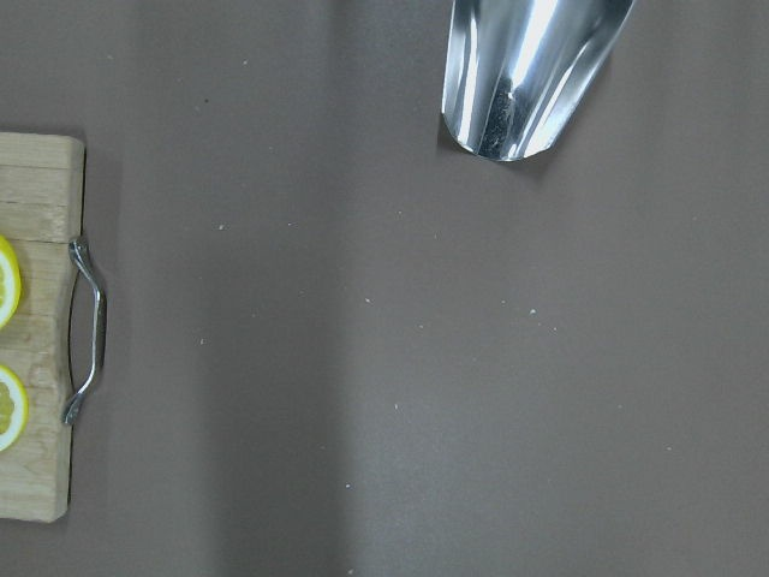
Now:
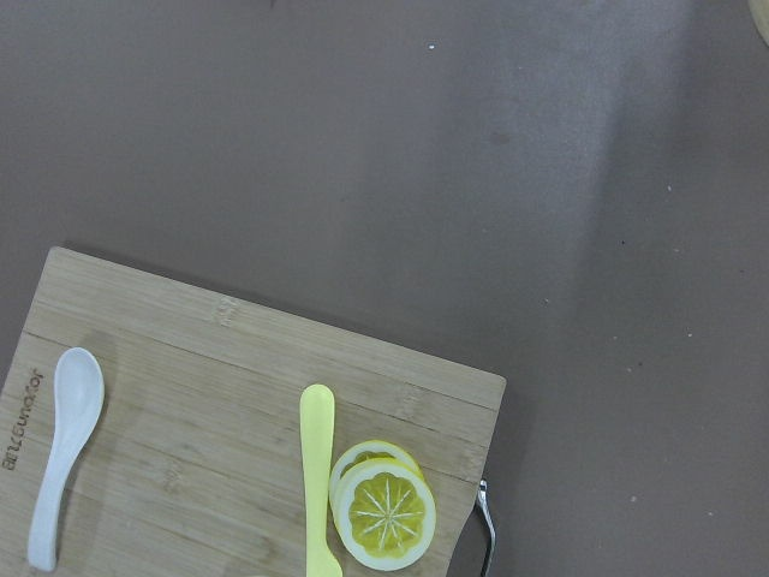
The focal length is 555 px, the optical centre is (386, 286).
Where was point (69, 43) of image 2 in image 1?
out of view
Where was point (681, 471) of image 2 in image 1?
[259, 192]
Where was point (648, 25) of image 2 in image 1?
out of view
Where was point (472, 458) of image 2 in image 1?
[54, 219]
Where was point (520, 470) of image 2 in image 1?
[118, 226]
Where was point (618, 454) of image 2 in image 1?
[201, 190]
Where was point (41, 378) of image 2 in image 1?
out of view
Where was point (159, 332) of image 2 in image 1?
out of view
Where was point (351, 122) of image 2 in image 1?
out of view
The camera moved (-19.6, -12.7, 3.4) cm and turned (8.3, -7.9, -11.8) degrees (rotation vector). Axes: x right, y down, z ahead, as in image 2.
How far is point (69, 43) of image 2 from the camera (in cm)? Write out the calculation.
In image 1: out of view, so can't triangulate
Depth ~ 43.3 cm
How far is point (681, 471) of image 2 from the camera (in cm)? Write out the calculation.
In image 1: (259, 192)
Lens distortion: small
Corrected for the turn = (259, 192) rotated by (-8.3, 7.9, 11.8) degrees = (351, 259)
Disparity in x = 351 - 681 = -330 px
Pixels from centre = 351 - 386 = -35 px
Depth = (focal length * move right - pixels from centre * move ahead) / disparity = (555 * (-19.6) - (-35) * 3.4) / (-330) = (-10878 - (-119)) / (-330) = -10759 / (-330) = 32.6 cm
